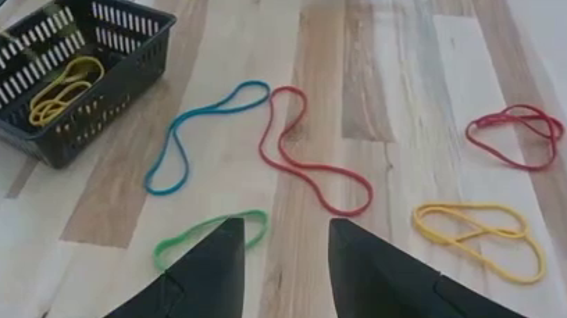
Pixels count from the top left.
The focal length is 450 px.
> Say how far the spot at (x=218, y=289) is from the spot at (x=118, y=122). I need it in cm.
~30.8 cm
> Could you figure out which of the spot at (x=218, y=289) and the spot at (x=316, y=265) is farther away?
the spot at (x=316, y=265)
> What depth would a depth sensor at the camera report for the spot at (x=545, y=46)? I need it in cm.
~43.5 cm
